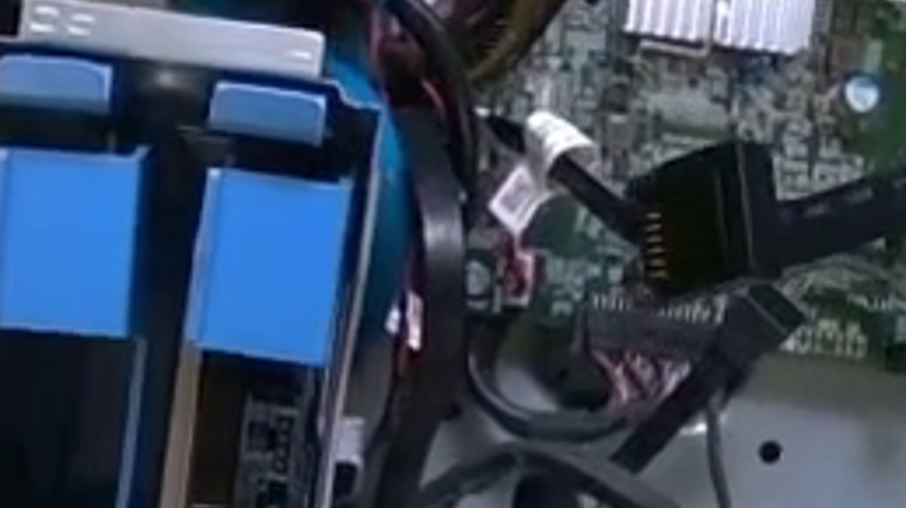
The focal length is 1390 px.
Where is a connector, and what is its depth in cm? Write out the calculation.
Location: (711, 201)
Edge pixels: (691, 156), (728, 280)
Span in pixels = √((728 - 691)² + (280 - 156)²) = 129 px
Real span ≈ 1.3 cm
Distance from the camera = focal length × real span / span in pixels = 1390 × 1.3 / 129 = 14.0 cm
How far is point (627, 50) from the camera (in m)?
0.33
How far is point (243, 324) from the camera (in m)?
0.20
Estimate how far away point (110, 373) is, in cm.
34.2
